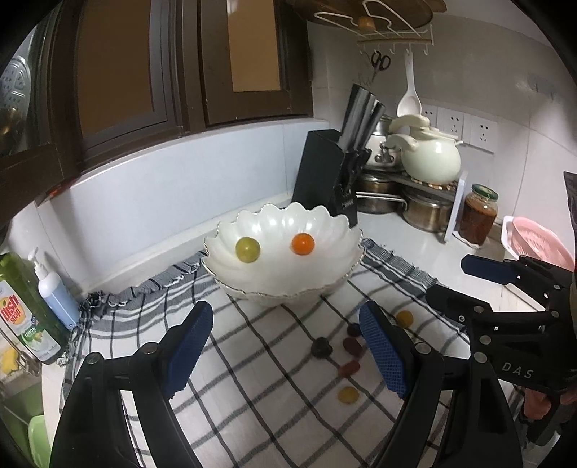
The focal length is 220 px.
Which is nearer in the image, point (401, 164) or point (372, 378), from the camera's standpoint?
point (372, 378)

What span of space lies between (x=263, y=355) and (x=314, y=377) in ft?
0.248

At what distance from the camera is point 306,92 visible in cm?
56.9

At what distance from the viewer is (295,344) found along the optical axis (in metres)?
0.285

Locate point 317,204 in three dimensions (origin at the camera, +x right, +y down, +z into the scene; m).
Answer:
(0.072, -0.093, 0.502)

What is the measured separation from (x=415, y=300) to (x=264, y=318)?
253 millimetres

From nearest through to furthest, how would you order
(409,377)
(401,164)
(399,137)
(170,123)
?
1. (409,377)
2. (399,137)
3. (170,123)
4. (401,164)

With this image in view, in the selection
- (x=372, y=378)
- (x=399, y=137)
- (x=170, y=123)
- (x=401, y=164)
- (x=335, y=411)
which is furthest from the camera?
(x=401, y=164)

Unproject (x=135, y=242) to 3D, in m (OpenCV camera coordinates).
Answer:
(-0.309, -0.005, 0.382)

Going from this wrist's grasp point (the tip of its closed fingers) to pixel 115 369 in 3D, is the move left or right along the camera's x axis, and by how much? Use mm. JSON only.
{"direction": "left", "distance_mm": 67}

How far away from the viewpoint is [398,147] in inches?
19.79

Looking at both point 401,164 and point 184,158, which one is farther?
point 401,164

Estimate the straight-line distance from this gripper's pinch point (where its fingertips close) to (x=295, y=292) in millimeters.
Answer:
235

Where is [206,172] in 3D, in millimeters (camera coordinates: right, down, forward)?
(-169, -153, 431)

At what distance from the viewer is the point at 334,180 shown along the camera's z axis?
0.433 metres

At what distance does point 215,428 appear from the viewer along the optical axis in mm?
181

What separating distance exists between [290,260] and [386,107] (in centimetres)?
50.1

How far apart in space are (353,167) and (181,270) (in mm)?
410

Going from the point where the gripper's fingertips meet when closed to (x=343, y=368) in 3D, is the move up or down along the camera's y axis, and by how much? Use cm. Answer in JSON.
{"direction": "down", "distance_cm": 11.7}

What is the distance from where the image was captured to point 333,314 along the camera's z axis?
323mm

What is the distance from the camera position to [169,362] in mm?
65

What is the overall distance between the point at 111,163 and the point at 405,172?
2.179 feet

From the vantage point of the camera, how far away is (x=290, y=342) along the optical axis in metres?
0.288

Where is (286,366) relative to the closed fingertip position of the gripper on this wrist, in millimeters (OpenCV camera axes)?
(1, 123, 127)

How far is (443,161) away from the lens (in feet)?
1.222

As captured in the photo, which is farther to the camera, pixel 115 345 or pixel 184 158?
pixel 184 158

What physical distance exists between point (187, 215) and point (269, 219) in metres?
0.183
